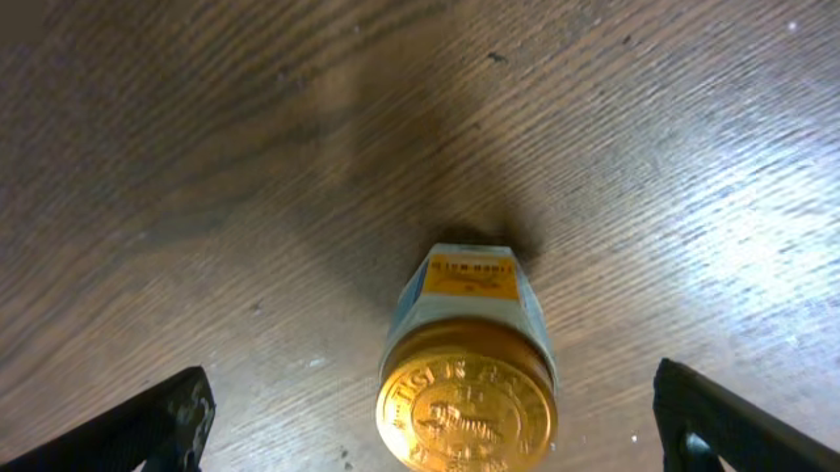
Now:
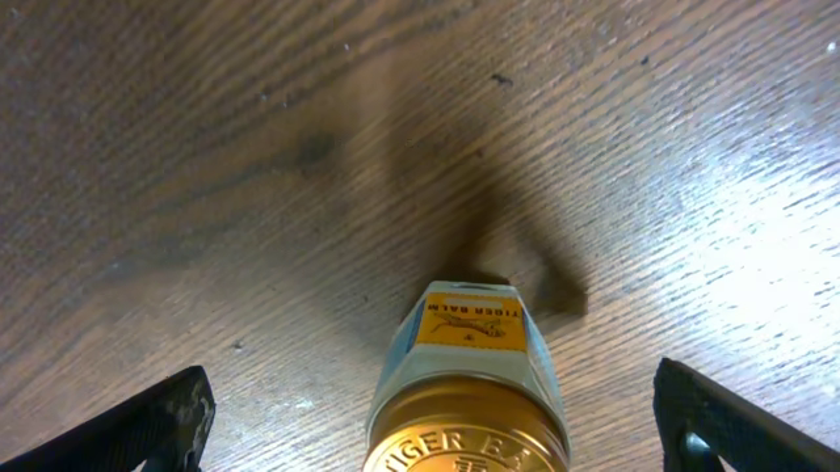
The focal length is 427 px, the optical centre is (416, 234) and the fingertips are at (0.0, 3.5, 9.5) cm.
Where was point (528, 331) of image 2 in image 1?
[521, 285]
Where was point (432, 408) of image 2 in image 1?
[436, 342]
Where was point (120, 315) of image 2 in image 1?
[146, 281]
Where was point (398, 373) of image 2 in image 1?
[405, 321]
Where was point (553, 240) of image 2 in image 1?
[544, 205]
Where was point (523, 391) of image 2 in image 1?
[515, 329]
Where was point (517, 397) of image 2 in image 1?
[511, 334]
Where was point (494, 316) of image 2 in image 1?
[491, 272]
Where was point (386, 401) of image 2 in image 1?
[394, 344]
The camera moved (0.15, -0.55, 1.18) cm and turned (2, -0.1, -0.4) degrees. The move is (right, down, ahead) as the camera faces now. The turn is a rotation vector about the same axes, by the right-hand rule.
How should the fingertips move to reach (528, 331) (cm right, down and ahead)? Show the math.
In image 1: (521, 285)
Lens distortion: small
Without the rotation = (521, 285) rotated by (-2, 0.1, 0.4) degrees = (522, 301)
Shift in y = 301 - 331 = -30 px
Pixels from centre = 301 - 234 = 67 px
Depth = (focal length × move down - pixels from centre × move ahead) / shift = (427 × (-0.55) - 67 × 1.18) / (-30) = (-234.85 - 79.06) / (-30) = -313.91 / (-30) = 10.5 cm
Right of the camera = (x - centre x) × depth / focal length = (528 - 416) × 10.5 / 427 = 2.8 cm
Down from the camera = (y - centre y) × depth / focal length = (331 - 234) × 10.5 / 427 = 2.4 cm
Offset = (right, down, depth) - fingertips = (2.8, 2.4, 10.5) - (0.0, 3.5, 9.5) = (2.8, -1.1, 1.0) cm
Between the fingers? maybe
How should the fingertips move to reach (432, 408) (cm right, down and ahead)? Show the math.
In image 1: (436, 342)
Lens distortion: small
Without the rotation = (436, 342) rotated by (-2, 0.1, 0.4) degrees = (436, 358)
Shift in y = 358 - 408 = -50 px
Pixels from centre = 358 - 234 = 124 px
Depth = (focal length × move down - pixels from centre × move ahead) / shift = (427 × (-0.55) - 124 × 1.18) / (-50) = (-234.85 - 146.32) / (-50) = -381.17 / (-50) = 7.6 cm
Right of the camera = (x - centre x) × depth / focal length = (432 - 416) × 7.6 / 427 = 0.3 cm
Down from the camera = (y - centre y) × depth / focal length = (408 - 234) × 7.6 / 427 = 3.1 cm
Offset = (right, down, depth) - fingertips = (0.3, 3.1, 7.6) - (0.0, 3.5, 9.5) = (0.3, -0.4, -1.9) cm
Between the fingers? maybe
